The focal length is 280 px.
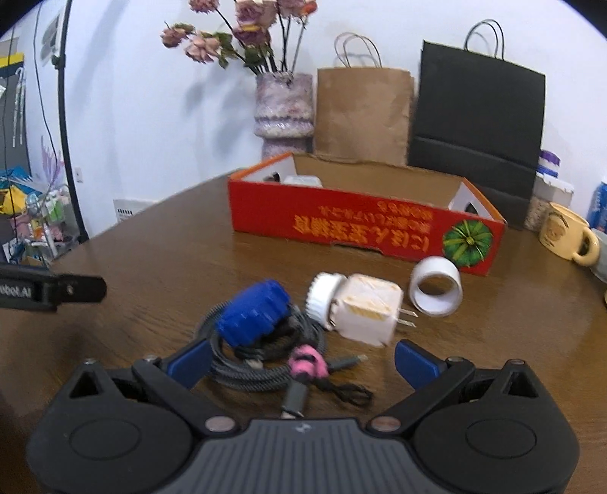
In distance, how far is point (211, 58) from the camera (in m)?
0.433

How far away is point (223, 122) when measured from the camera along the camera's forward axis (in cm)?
69.6

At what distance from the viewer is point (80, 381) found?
62 millimetres

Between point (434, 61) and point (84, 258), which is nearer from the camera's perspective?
point (84, 258)

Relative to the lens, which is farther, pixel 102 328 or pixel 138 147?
pixel 138 147

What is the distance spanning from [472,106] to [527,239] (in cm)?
26.4

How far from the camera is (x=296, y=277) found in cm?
27.7

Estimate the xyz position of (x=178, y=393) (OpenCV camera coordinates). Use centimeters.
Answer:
(-3.5, 3.2, 6.6)

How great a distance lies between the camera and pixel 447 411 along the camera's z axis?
5.6 cm

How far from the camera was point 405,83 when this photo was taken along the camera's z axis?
44.9cm

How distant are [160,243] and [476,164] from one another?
1.771 ft

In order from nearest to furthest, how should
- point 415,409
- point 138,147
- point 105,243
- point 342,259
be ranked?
point 415,409, point 342,259, point 105,243, point 138,147

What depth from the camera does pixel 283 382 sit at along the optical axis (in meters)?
0.154

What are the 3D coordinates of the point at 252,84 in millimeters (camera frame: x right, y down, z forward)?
(-137, -495, 610)

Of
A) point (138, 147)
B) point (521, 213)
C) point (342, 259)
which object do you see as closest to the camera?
point (342, 259)

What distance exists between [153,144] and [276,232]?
0.810m

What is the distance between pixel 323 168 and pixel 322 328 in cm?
38.8

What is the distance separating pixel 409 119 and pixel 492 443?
59.2cm

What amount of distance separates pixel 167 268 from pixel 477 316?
321 millimetres

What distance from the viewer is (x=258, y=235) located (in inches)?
13.87

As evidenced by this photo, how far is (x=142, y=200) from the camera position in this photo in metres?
0.982

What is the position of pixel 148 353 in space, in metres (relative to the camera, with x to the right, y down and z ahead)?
(-0.118, 0.060, 0.184)

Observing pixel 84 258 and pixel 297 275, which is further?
pixel 84 258
